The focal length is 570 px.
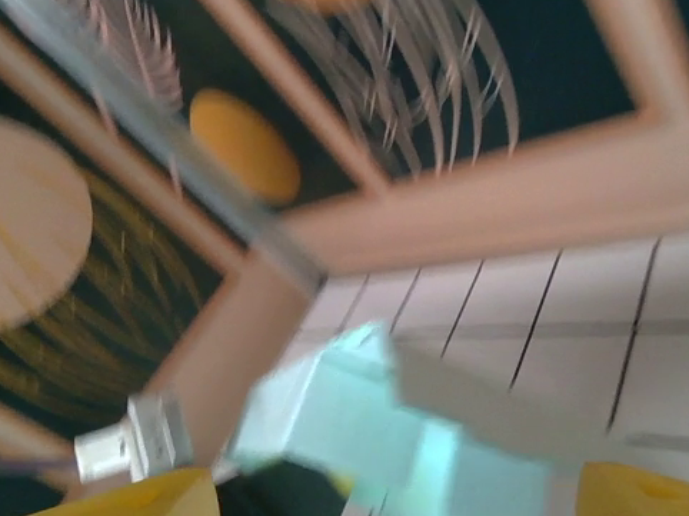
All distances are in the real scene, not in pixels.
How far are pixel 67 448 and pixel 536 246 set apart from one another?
0.611 metres

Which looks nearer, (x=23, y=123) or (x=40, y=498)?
(x=40, y=498)

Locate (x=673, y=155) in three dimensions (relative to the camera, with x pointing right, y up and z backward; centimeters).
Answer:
(28.2, 8.8, -46.8)

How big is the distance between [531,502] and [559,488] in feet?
0.756

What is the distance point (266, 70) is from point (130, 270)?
13.06 inches

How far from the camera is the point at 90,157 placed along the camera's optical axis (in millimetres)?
767

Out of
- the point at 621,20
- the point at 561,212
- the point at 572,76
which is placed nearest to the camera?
the point at 621,20

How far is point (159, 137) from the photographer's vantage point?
0.810m

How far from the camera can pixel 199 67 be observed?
700 millimetres

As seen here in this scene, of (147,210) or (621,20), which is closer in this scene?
(621,20)

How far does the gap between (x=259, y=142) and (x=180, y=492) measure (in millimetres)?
704

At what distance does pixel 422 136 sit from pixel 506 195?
4.34 inches

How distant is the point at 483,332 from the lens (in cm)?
57.3

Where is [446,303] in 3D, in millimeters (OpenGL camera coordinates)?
(119, -53, -649)

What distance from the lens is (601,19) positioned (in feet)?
1.373

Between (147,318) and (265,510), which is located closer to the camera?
(265,510)

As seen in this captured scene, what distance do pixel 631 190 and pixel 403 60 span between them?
247 millimetres

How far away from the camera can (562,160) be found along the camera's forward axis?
533 mm

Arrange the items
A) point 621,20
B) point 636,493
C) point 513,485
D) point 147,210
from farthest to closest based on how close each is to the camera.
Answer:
point 147,210, point 621,20, point 513,485, point 636,493

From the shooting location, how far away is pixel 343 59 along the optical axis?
1.892ft

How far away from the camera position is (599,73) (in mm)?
450

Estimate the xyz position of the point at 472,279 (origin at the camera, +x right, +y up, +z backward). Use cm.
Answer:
(14.9, -2.5, -64.7)

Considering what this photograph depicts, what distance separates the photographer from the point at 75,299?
0.735 m
